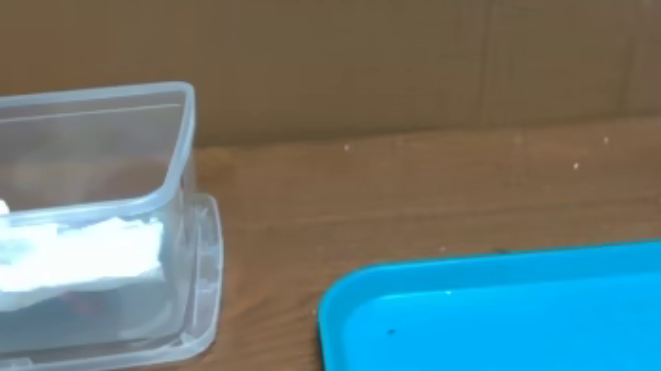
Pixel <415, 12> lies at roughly fifty-seven centimetres from the camera.
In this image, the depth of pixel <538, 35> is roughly fifty-nine centimetres.
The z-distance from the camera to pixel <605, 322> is thirty-five centimetres.
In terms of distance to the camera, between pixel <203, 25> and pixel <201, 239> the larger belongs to pixel <203, 25>.
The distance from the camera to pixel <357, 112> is sixty-one centimetres.
